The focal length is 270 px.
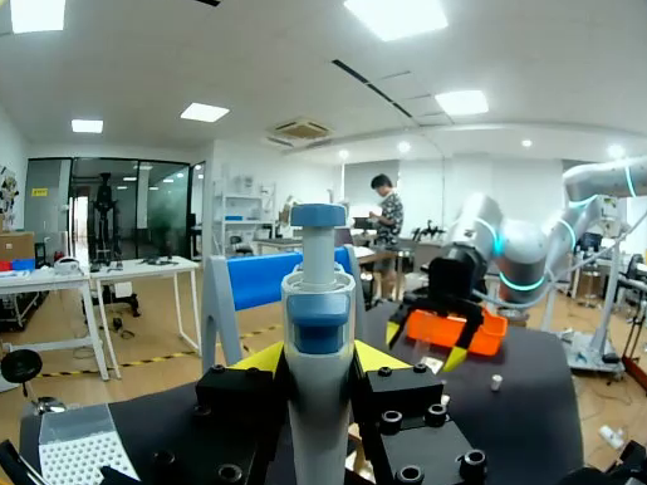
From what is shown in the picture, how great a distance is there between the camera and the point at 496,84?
206.9cm

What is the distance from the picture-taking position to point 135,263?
1.58m

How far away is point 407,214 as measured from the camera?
5690mm

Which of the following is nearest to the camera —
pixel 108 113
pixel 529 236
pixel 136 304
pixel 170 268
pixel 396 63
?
pixel 529 236

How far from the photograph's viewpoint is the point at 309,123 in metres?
4.00

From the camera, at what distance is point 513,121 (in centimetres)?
285.3

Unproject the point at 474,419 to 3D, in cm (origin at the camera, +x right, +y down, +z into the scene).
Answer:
(26.5, 30.6, 33.3)

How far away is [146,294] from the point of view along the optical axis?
9.912 ft

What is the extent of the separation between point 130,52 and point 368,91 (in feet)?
8.75

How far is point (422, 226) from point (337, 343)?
5800 millimetres

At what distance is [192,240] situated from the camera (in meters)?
5.59

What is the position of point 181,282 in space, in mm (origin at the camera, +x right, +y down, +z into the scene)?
(-2290, 641, 3848)

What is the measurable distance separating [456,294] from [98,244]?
10.452 feet

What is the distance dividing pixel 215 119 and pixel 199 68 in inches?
59.94

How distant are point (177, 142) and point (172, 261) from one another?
408.3 cm

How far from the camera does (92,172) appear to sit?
3.70 m

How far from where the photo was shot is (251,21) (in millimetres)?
1499

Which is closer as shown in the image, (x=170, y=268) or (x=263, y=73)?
(x=170, y=268)

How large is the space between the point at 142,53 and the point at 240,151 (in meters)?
3.37

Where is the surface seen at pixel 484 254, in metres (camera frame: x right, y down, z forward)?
(0.277, 0.020, 0.400)

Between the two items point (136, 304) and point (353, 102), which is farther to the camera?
point (353, 102)

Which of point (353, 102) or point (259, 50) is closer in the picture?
point (259, 50)

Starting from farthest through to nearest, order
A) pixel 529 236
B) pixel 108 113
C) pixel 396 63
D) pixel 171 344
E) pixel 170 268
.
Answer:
1. pixel 108 113
2. pixel 396 63
3. pixel 171 344
4. pixel 170 268
5. pixel 529 236
